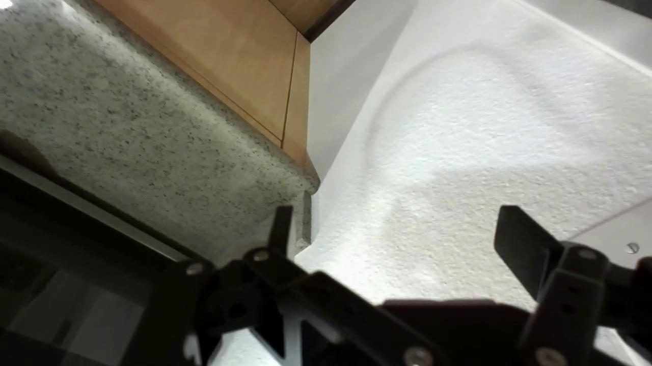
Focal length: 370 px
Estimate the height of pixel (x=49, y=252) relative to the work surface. 2.8 inches
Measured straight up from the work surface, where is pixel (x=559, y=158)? 7.7 inches
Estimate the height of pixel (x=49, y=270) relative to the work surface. 3.6 inches
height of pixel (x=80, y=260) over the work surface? 2.6 inches
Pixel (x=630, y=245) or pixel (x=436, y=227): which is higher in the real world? pixel (x=630, y=245)
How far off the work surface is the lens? 17.5 inches
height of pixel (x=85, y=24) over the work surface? 0.0 inches
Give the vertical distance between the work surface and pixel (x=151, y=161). 0.0 inches
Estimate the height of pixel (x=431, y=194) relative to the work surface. 5.8 inches
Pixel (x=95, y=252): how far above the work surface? 2.0 inches
